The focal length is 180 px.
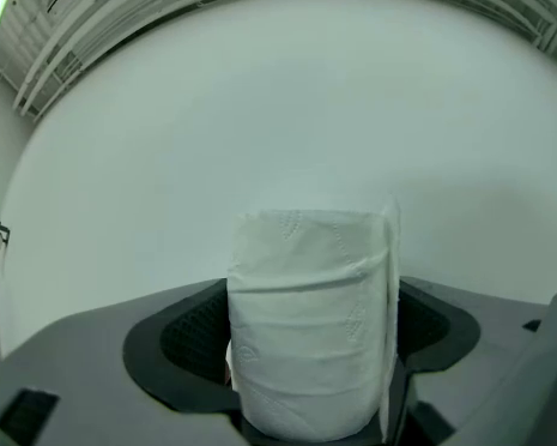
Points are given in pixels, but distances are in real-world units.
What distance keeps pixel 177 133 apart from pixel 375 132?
0.289m

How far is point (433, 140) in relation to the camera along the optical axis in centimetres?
15.9

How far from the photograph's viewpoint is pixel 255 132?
0.706 feet

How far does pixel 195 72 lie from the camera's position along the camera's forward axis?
0.969 feet

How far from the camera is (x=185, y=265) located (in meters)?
0.191

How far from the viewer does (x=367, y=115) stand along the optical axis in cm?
18.6

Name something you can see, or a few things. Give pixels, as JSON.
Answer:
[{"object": "roll", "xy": [308, 283]}]

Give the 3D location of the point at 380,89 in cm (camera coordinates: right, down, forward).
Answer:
(14.3, -19.1, 19.0)

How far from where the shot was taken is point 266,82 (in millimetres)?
239

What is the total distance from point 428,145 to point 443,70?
0.716ft

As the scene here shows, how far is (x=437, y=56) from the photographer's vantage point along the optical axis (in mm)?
181

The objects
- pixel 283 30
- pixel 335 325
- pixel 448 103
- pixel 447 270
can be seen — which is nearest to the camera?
pixel 335 325

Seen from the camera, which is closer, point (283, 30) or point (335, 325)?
point (335, 325)

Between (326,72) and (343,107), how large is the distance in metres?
0.088

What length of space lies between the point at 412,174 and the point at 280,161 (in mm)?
150

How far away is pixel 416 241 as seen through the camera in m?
0.143

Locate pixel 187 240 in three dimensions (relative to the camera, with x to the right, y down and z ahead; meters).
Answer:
(-0.101, 0.021, 0.197)

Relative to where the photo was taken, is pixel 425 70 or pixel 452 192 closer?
pixel 452 192
